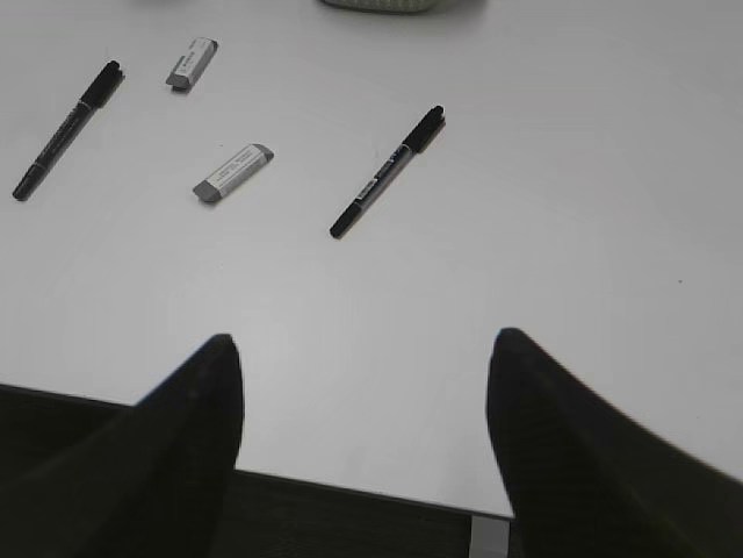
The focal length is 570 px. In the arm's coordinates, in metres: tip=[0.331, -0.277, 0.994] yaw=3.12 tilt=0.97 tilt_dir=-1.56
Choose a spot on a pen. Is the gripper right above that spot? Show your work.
Pen: pixel (416, 140)
Going straight down, the gripper lands at: (381, 513)
Gap right in the picture: about 0.034 m
Gap up in the picture: about 0.251 m
Picture right, in the arm's axes = (cos(yaw), sin(yaw)) = (cos(3.12), sin(3.12)) = (-1.000, 0.022)
Picture up, in the arm's axes = (-sin(yaw), cos(yaw)) = (-0.022, -1.000)
Move = gap right * picture right + gap up * picture up = 0.034 * (-1.000, 0.022) + 0.251 * (-0.022, -1.000) = (-0.040, -0.250) m
New position = tip + move = (0.331, -0.277) + (-0.040, -0.250) = (0.291, -0.527) m
Length of the move = sqrt((-0.040)^2 + (-0.250)^2) = 0.253 m
Lined up (within 0.02 m)? 0.253 >= 0.02, so no
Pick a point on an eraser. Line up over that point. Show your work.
Eraser: pixel (187, 72)
Going straight down, the gripper lands at: (381, 513)
Gap right in the picture: about -0.144 m
Gap up in the picture: about 0.323 m
Picture right, in the arm's axes = (cos(yaw), sin(yaw)) = (cos(3.12), sin(3.12)) = (-1.000, 0.022)
Picture up, in the arm's axes = (-sin(yaw), cos(yaw)) = (-0.022, -1.000)
Move = gap right * picture right + gap up * picture up = -0.144 * (-1.000, 0.022) + 0.323 * (-0.022, -1.000) = (0.137, -0.326) m
New position = tip + move = (0.331, -0.277) + (0.137, -0.326) = (0.468, -0.603) m
Length of the move = sqrt(0.137^2 + (-0.326)^2) = 0.354 m
Already lined up (within 0.02 m)? 0.354 >= 0.02, so no
